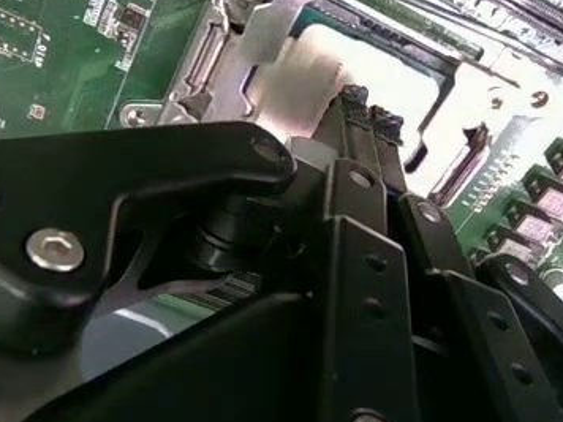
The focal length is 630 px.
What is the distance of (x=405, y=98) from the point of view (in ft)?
0.518

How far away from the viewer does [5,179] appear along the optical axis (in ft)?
0.257

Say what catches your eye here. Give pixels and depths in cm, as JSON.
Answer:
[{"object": "chip", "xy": [334, 57], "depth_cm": 15.3}]

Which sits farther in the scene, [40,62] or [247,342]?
[40,62]

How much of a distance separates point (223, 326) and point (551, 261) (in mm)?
150

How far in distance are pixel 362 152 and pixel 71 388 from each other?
87mm

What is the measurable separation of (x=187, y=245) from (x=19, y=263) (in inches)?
1.63

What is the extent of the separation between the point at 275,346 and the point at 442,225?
0.055 m

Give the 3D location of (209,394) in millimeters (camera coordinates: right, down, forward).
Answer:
(-8, 20, 69)

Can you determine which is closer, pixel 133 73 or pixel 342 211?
pixel 342 211

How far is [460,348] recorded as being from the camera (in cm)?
8.8

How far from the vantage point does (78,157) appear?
0.088 m

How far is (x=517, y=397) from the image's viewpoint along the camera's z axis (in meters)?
0.078

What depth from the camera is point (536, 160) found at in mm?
175

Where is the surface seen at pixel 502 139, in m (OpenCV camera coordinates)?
(0.062, -0.020, 0.172)

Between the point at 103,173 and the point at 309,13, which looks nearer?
the point at 103,173

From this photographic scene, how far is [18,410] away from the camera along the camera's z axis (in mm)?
67

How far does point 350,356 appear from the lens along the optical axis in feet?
0.237
